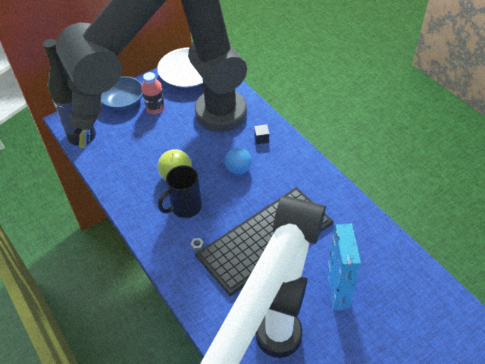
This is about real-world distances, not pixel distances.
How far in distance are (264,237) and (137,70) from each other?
81.5 centimetres

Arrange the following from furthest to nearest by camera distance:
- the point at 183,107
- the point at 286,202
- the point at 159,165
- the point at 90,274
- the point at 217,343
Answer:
the point at 90,274
the point at 183,107
the point at 159,165
the point at 286,202
the point at 217,343

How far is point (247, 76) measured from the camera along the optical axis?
2704 mm

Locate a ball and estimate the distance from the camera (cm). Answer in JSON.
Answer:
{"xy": [238, 161], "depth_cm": 137.7}

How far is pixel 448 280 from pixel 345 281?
0.906 feet

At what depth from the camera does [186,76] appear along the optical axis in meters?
1.662

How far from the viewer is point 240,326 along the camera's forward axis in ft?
2.977

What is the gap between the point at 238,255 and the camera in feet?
4.120

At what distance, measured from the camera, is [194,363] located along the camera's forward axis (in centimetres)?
182.2

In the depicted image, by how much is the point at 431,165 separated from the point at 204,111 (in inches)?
46.82

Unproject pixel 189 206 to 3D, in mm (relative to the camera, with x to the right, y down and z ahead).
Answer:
(-122, 57, 1315)

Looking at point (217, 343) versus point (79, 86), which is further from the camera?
point (79, 86)

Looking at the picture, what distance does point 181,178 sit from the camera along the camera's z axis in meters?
1.341

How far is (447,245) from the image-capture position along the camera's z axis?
2.079 m

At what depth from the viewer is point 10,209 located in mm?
2235

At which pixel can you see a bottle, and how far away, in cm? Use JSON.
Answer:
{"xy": [152, 94], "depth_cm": 151.8}

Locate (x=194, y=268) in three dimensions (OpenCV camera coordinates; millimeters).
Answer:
(-106, 192, 1257)

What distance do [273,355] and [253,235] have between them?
28.3 centimetres

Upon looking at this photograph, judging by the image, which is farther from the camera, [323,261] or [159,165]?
[159,165]
